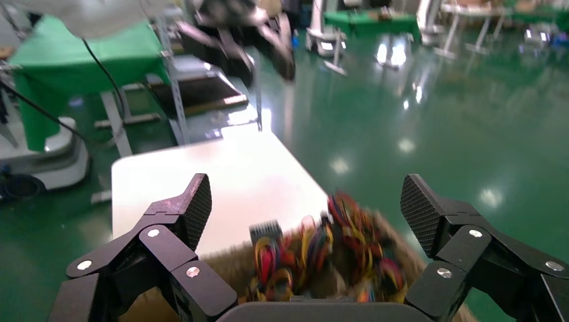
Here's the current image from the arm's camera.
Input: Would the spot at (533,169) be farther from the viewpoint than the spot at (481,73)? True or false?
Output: False
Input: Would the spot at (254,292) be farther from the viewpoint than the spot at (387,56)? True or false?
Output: False
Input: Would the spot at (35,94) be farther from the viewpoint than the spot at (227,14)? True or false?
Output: True
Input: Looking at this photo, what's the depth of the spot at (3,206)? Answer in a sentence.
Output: The spot at (3,206) sits about 1.67 m away.
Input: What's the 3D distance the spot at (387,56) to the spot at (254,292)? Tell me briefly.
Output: Roughly 4.61 m.
